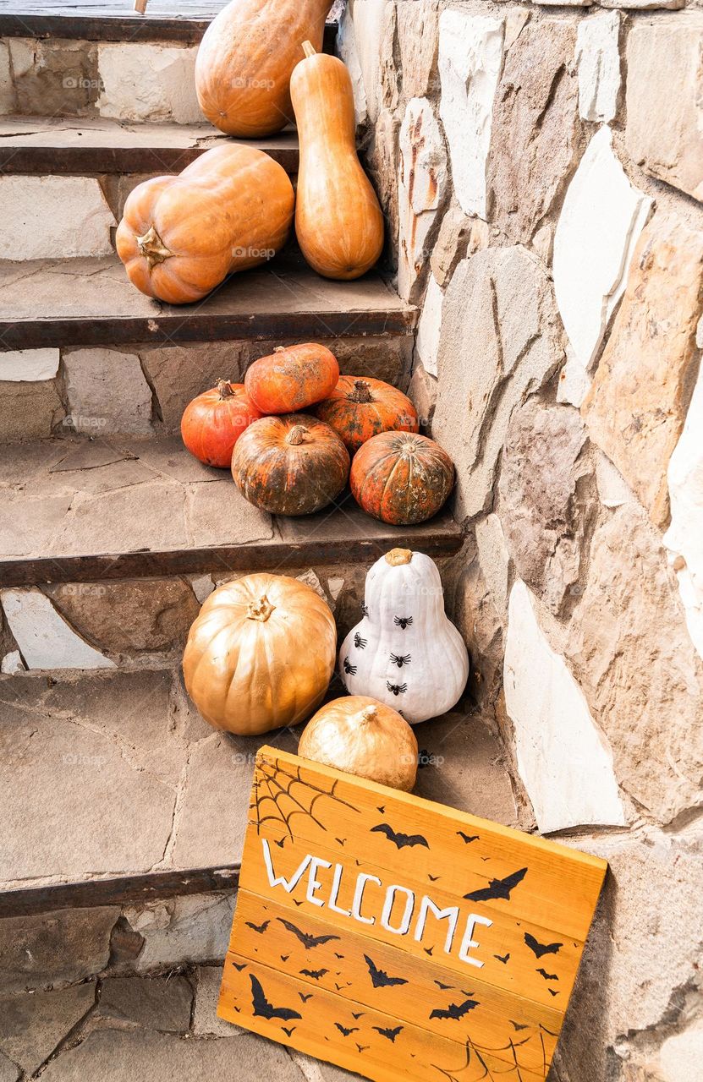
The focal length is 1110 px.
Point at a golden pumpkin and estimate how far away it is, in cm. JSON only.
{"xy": [332, 173], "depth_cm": 181.1}
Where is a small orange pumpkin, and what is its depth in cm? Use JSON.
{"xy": [205, 223], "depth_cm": 168.8}
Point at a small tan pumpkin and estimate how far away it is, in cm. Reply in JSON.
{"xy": [259, 653], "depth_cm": 142.3}
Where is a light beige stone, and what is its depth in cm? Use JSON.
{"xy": [491, 362], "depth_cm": 140.4}
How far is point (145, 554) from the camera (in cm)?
152.9
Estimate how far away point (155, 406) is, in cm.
179.9
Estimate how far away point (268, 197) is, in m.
1.799
